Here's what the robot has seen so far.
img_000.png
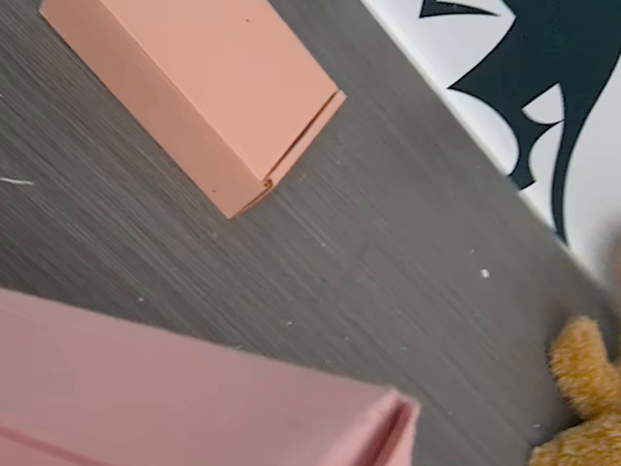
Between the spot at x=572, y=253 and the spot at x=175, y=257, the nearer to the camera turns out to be the spot at x=175, y=257.
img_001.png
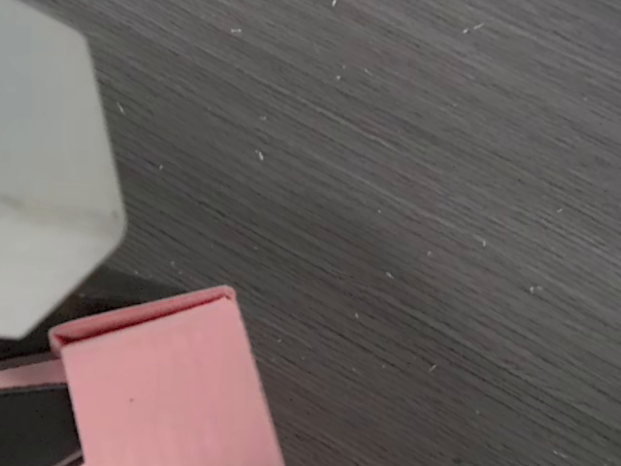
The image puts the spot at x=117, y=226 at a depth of 7.6 centimetres.
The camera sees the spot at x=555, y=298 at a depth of 24.5 centimetres.
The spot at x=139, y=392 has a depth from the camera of 13.6 centimetres.
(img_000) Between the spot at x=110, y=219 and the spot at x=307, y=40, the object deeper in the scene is the spot at x=307, y=40.
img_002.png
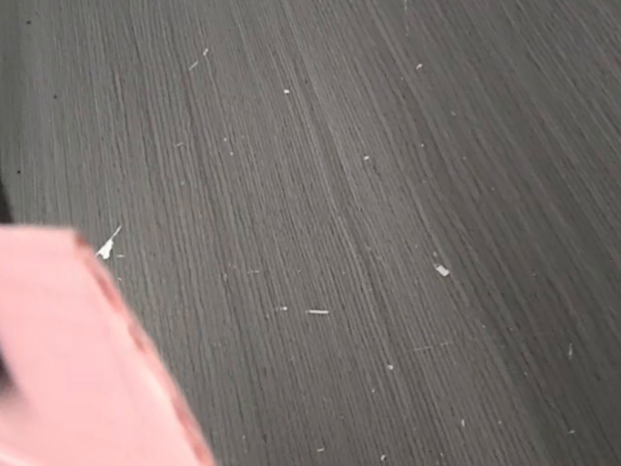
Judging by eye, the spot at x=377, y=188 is 31.9 centimetres from the camera.
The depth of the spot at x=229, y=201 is 34.1 centimetres.
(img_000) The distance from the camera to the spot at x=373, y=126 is 50.7 centimetres.
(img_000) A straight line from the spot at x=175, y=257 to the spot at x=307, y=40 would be 21.1 centimetres long.
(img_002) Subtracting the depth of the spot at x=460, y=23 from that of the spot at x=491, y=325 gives -9.1 centimetres.
